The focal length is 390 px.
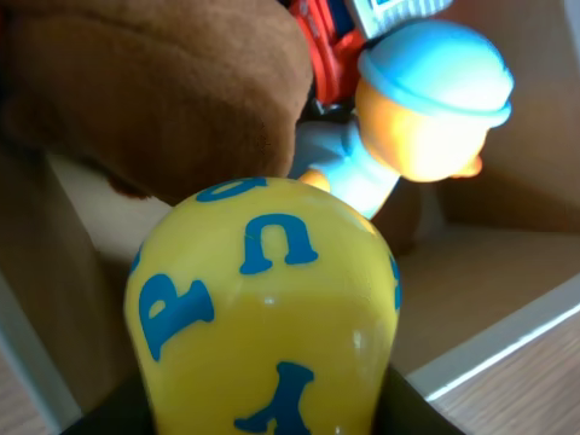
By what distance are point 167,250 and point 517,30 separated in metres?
0.15

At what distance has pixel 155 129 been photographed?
0.11m

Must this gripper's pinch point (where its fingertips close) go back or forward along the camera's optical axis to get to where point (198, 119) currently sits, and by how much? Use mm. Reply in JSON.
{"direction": "forward", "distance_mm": 19}

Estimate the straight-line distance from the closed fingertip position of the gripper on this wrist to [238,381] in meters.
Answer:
0.04

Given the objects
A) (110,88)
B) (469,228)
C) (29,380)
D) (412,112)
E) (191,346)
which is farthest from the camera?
(469,228)

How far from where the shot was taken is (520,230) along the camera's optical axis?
0.18 meters

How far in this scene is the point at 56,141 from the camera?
125mm

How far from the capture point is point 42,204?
0.439 ft

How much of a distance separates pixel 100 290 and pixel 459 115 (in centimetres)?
14.8

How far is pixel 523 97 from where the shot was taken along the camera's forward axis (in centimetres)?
15.4

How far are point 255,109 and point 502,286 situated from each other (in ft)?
0.36

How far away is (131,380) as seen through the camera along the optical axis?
0.07 meters

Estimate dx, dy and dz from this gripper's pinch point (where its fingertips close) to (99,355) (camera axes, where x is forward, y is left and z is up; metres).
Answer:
(0.026, 0.052, -0.011)

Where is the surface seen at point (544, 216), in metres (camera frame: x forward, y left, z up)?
(0.169, -0.104, 0.000)

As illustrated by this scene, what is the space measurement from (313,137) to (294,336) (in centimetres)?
10.5

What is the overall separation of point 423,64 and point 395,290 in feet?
0.29

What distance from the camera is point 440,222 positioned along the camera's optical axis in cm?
22.5

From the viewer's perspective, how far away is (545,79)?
0.14 metres

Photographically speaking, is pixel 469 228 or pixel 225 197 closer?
pixel 225 197

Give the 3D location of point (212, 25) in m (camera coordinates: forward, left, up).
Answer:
(0.110, 0.022, 0.055)

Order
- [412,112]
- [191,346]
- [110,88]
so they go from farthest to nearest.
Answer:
[412,112], [110,88], [191,346]

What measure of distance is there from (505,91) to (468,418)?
20.5 centimetres

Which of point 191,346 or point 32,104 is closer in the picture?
point 191,346

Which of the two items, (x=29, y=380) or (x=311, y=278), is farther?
(x=29, y=380)

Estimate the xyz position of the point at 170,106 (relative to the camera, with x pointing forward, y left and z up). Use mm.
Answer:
(111, 35, 32)

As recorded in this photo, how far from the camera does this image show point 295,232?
0.213 ft

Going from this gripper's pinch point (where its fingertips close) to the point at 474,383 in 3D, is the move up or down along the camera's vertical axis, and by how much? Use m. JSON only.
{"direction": "down", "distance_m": 0.068}
